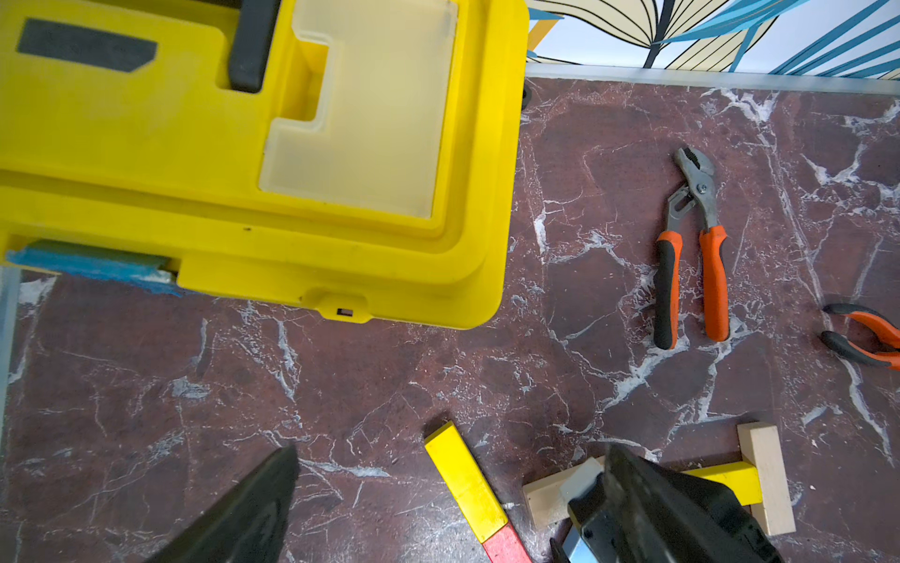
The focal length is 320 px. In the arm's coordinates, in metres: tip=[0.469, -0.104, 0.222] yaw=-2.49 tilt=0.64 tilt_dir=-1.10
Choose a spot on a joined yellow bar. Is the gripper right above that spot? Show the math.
Joined yellow bar: at (454, 462)
Going straight down, the gripper lands at: (420, 376)
Error right in the image ≈ 0.030 m
Error up in the image ≈ -0.067 m
Image right, in the arm's axes = (cos(yaw), sin(yaw)) = (cos(-2.49), sin(-2.49)) = (-0.795, -0.606)
Image up, in the arm's axes = (-sin(yaw), cos(yaw)) = (0.606, -0.795)
Move = error right * image right + error up * image up = 0.030 * (-0.795, -0.606) + (-0.067) * (0.606, -0.795) = (-0.064, 0.035) m
New position = tip + move = (0.469, -0.104) + (-0.064, 0.035) = (0.405, -0.069) m
Length of the move = sqrt((-0.064)^2 + 0.035^2) = 0.073 m
Lined up (within 0.02 m)? 0.073 >= 0.02, so no
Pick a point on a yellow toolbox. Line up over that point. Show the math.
Yellow toolbox: at (161, 157)
Going straight down, the gripper lands at: (420, 376)
Error right in the image ≈ -0.107 m
Error up in the image ≈ 0.098 m
Image right, in the arm's axes = (cos(yaw), sin(yaw)) = (cos(-2.49), sin(-2.49)) = (-0.795, -0.606)
Image up, in the arm's axes = (-sin(yaw), cos(yaw)) = (0.606, -0.795)
Move = error right * image right + error up * image up = -0.107 * (-0.795, -0.606) + 0.098 * (0.606, -0.795) = (0.144, -0.013) m
New position = tip + move = (0.469, -0.104) + (0.144, -0.013) = (0.613, -0.117) m
Length of the move = sqrt(0.144^2 + (-0.013)^2) = 0.145 m
Lined up to begin with (within 0.02 m)? 0.145 >= 0.02, so no
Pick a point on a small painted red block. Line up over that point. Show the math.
Small painted red block: at (498, 544)
Going straight down, the gripper lands at: (420, 376)
Error right in the image ≈ 0.067 m
Error up in the image ≈ -0.130 m
Image right, in the arm's axes = (cos(yaw), sin(yaw)) = (cos(-2.49), sin(-2.49)) = (-0.795, -0.606)
Image up, in the arm's axes = (-sin(yaw), cos(yaw)) = (0.606, -0.795)
Move = error right * image right + error up * image up = 0.067 * (-0.795, -0.606) + (-0.130) * (0.606, -0.795) = (-0.132, 0.063) m
New position = tip + move = (0.469, -0.104) + (-0.132, 0.063) = (0.337, -0.041) m
Length of the move = sqrt((-0.132)^2 + 0.063^2) = 0.146 m
Lined up to begin with (within 0.02 m)? 0.146 >= 0.02, so no
